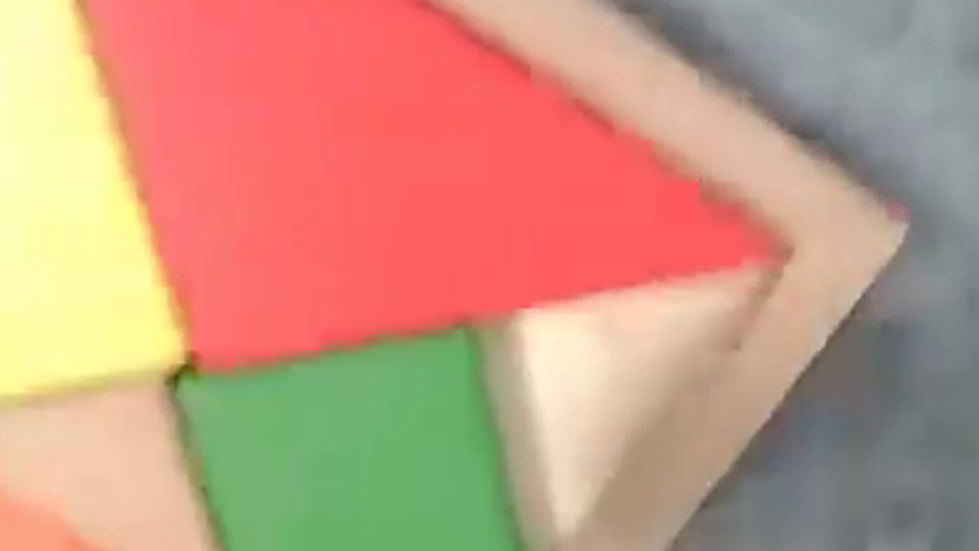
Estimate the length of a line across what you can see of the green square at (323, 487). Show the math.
Actual size ≈ 3.7 cm
Edges: (206, 507), (505, 457)
Size in pixels = √((505 - 206)² + (507 - 457)²) = 303 px
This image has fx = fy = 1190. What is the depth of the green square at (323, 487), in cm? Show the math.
Depth = focal length · actual size / size in pixels = 1190 · 3.7 / 303 = 14.5 cm
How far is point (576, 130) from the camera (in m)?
0.129
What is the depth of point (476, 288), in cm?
13.4
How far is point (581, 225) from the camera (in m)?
0.132
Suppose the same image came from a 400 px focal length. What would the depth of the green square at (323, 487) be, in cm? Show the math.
Depth = focal length · actual size / size in pixels = 400 · 3.7 / 303 = 4.9 cm
